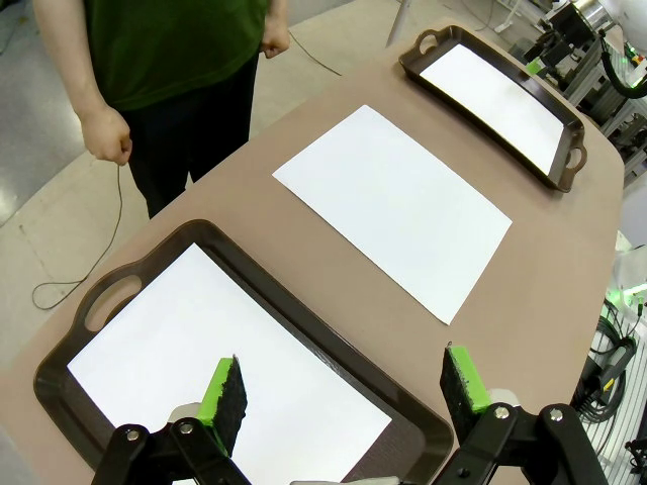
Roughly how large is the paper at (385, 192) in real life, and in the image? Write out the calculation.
Real size ≈ 29.6 cm
Edges: (321, 137), (480, 274)
Size in pixels = sqrt((480 - 321)^2 + (274 - 137)^2) = 210 px
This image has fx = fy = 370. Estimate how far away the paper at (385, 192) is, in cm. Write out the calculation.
Distance = focal length * real size / size in pixels = 370 * 29.6 / 210 = 52.2 cm
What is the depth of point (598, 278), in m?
0.517
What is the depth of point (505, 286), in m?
0.469
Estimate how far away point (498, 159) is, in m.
0.570
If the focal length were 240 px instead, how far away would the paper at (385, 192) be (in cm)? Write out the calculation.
Distance = focal length * real size / size in pixels = 240 * 29.6 / 210 = 33.8 cm
